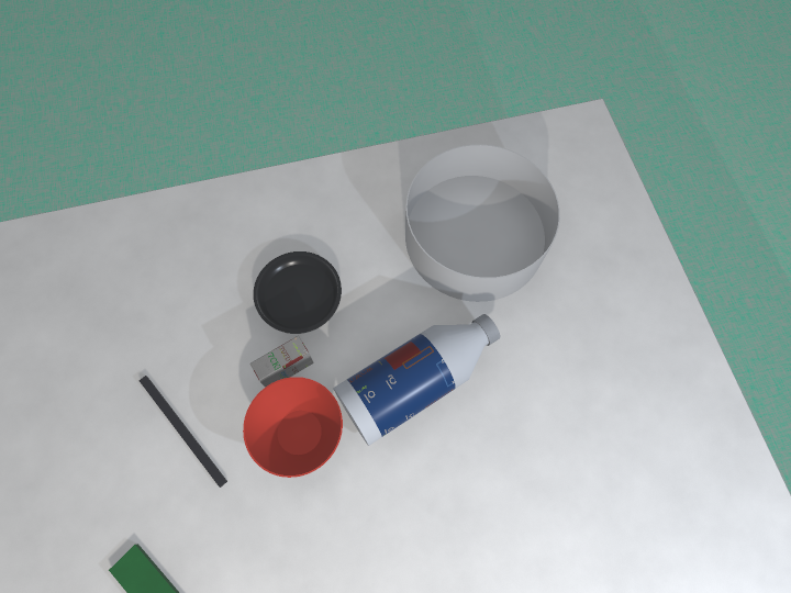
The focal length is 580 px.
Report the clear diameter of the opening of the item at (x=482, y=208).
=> approx. 158mm
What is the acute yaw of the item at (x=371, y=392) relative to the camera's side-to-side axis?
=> approx. 33°
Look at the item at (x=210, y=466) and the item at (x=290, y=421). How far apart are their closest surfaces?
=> approx. 49mm
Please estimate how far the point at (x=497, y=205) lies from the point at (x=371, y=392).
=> approx. 277mm
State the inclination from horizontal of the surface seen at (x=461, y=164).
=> approx. 90°
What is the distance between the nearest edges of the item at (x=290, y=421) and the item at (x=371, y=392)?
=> approx. 4mm
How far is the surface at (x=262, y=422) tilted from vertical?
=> approx. 31°
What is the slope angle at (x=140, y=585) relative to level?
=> approx. 0°
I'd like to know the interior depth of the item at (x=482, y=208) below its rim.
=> approx. 58mm
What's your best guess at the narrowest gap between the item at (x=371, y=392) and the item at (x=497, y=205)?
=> approx. 27mm
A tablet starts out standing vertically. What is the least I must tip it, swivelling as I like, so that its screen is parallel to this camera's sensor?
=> approx. 68°
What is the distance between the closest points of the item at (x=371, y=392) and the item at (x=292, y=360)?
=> approx. 42mm
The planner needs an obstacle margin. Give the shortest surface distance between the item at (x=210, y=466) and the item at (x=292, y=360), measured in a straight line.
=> approx. 84mm
